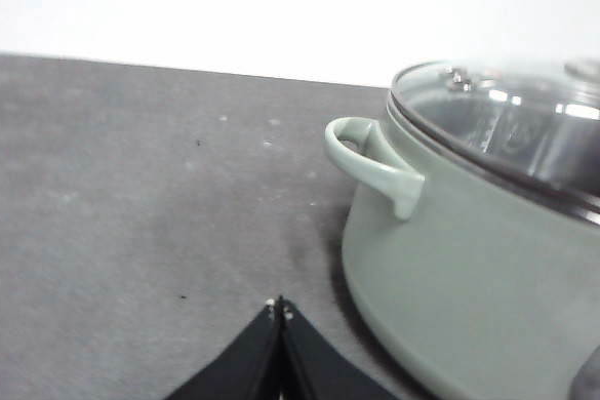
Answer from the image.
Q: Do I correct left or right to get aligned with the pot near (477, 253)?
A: For the pot near (477, 253), it's right.
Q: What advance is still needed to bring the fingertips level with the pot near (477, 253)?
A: Around 8.5 centimeters forward.
